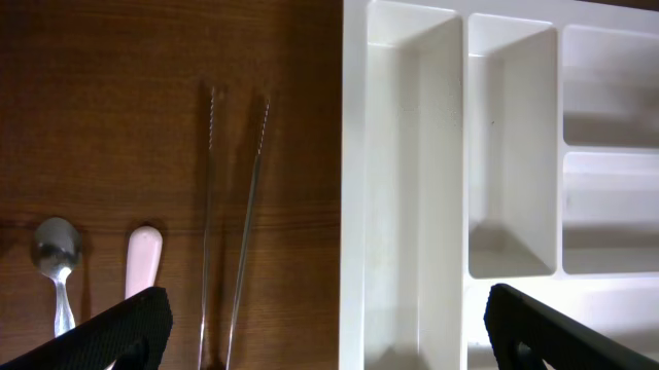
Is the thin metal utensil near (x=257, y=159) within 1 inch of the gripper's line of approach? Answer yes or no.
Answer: No
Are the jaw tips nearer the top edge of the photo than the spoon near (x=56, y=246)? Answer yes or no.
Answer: No.
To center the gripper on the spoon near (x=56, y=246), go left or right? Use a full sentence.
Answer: To grasp the spoon near (x=56, y=246), the jaws have to slide left.
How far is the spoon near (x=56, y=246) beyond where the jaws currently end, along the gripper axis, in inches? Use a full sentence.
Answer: Measured along the approach axis, the fingertips are short of the spoon near (x=56, y=246) by 4.6 inches.
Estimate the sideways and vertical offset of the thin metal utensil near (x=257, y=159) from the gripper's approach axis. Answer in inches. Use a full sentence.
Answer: To center the thin metal utensil near (x=257, y=159) on the tool axis, the gripper moves 2.2 inches left and 0.9 inches down.
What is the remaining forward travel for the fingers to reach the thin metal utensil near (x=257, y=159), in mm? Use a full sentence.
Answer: The forward distance from the fingertips along the tool axis to the thin metal utensil near (x=257, y=159) is 173 millimetres.
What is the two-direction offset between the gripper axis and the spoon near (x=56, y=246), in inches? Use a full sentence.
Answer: In the gripper frame, pointing the fingers straight at the spoon near (x=56, y=246) calls for a shift of 7.5 inches left and 2.6 inches down.
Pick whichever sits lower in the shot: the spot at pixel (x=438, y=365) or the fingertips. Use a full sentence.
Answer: The spot at pixel (x=438, y=365) is lower in the shot.
